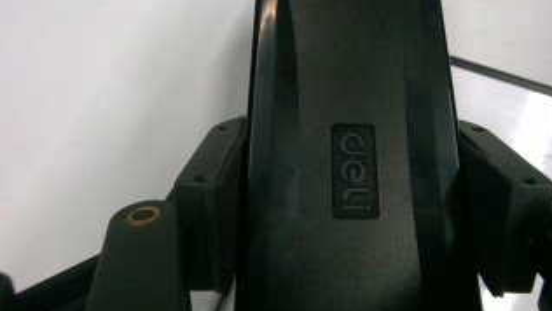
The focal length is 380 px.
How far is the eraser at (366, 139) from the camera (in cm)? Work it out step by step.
Physical size ≈ 4.3 cm
Edges: (248, 139), (455, 139)
Size in the image = 455 − 248 = 207 px
Distance from the camera = focal length × physical size ÷ size in the image = 380 × 4.3 ÷ 207 = 7.9 cm
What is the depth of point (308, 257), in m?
0.070
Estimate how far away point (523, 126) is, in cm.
11.6
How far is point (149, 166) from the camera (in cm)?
12.3
